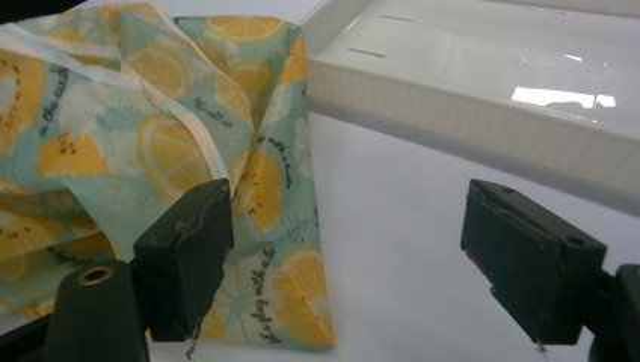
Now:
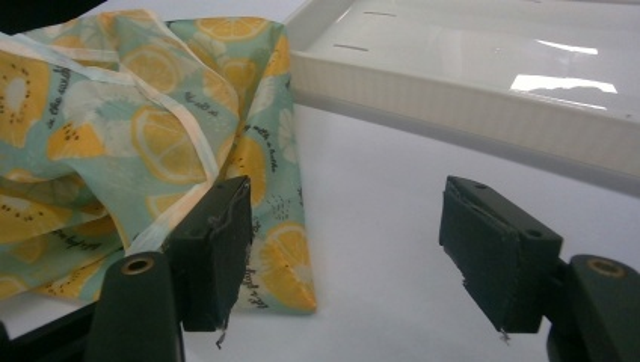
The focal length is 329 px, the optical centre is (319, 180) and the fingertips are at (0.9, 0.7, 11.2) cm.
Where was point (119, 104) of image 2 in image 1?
[123, 112]
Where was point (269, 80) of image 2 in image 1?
[285, 87]
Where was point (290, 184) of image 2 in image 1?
[305, 203]
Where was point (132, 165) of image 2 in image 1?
[136, 184]
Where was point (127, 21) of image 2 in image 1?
[131, 16]
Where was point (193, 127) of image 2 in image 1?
[205, 139]
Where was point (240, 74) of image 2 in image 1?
[253, 78]
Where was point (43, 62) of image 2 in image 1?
[37, 60]
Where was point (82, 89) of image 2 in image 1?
[82, 93]
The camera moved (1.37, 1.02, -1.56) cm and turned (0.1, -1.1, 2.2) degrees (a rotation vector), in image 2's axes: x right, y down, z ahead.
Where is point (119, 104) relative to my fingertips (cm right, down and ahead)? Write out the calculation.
Same point in image 1: (123, 112)
Lens distortion: small
With the camera's turn undone = (123, 112) rotated by (-0.1, 1.1, -2.2) degrees = (129, 121)
Parallax in y = 121 - 104 = 17 px
Pixels from centre = 121 - 180 = -59 px
Depth = (focal length * move down - pixels from centre * move ahead) / parallax = (329 * 1.02 - (-59) * (-1.56)) / 17 = (335.58 - 92.04) / 17 = 243.54 / 17 = 14.3 cm
Right of the camera = (x - centre x) * depth / focal length = (119 - 319) * 14.3 / 329 = -8.7 cm
Down from the camera = (y - centre y) * depth / focal length = (104 - 180) * 14.3 / 329 = -3.3 cm
From the fingertips = (right, down, depth) - fingertips = (-8.7, -3.3, 14.3) - (0.9, 0.7, 11.2) = (-9.6, -4.0, 3.1) cm
Between the fingers? no
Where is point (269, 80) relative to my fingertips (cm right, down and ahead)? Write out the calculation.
Same point in image 1: (285, 87)
Lens distortion: small
With the camera's turn undone = (285, 87) rotated by (-0.1, 1.1, -2.2) degrees = (288, 89)
Parallax in x = 288 - 269 = 19 px
Pixels from centre = 288 - 319 = -31 px
Depth = (focal length * move right - pixels from centre * move ahead) / parallax = (329 * 1.37 - (-31) * (-1.56)) / 19 = (450.73 - 48.36) / 19 = 402.37 / 19 = 21.2 cm
Right of the camera = (x - centre x) * depth / focal length = (269 - 319) * 21.2 / 329 = -3.2 cm
Down from the camera = (y - centre y) * depth / focal length = (80 - 180) * 21.2 / 329 = -6.4 cm
From the fingertips = (right, down, depth) - fingertips = (-3.2, -6.4, 21.2) - (0.9, 0.7, 11.2) = (-4.1, -7.1, 10.0) cm
Between the fingers? no
